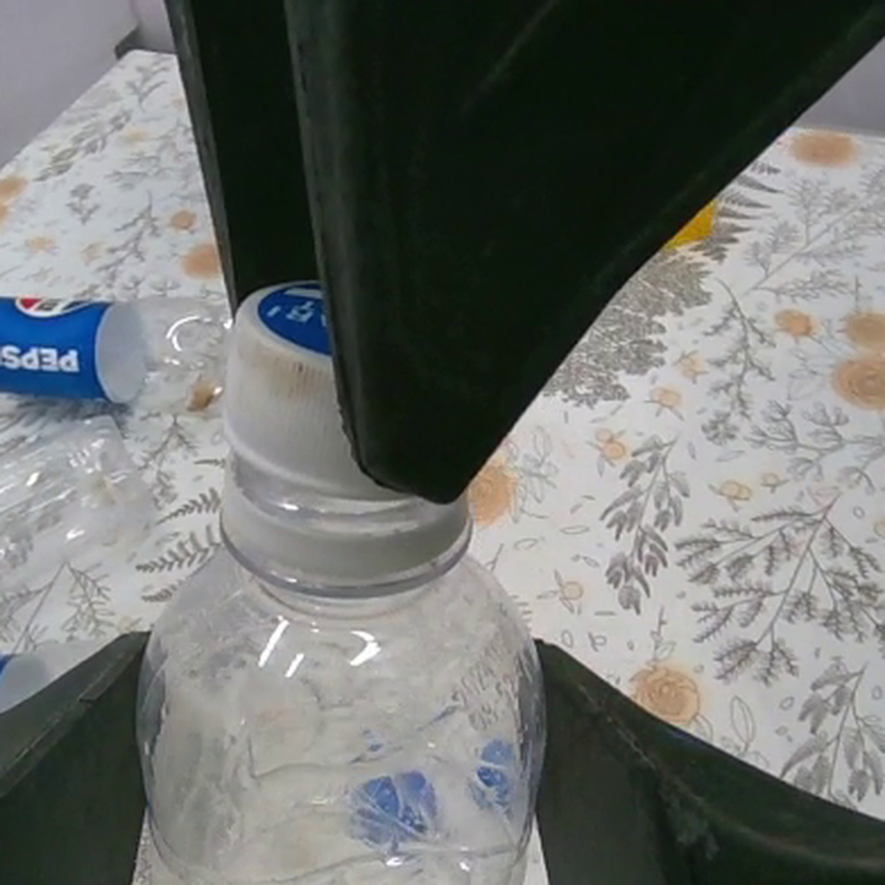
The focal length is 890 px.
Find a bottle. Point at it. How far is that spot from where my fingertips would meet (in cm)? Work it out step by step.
Where the fingertips would meet: at (342, 659), depth ≈ 14.9 cm
Bottle: at (340, 696), depth ≈ 10.8 cm
Ahead = object depth − fingertip depth = 10.8 − 14.9 = -4.1 cm
Right of the fingertips ≈ 0.0 cm
Down from the fingertips ≈ -0.1 cm
Distance = √(ahead² + right² + down²) = √((-4.1)² + 0.0² + (-0.1)²) = 4.1 cm
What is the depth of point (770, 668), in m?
0.38
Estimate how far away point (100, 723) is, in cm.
11.4
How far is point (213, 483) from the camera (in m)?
0.48
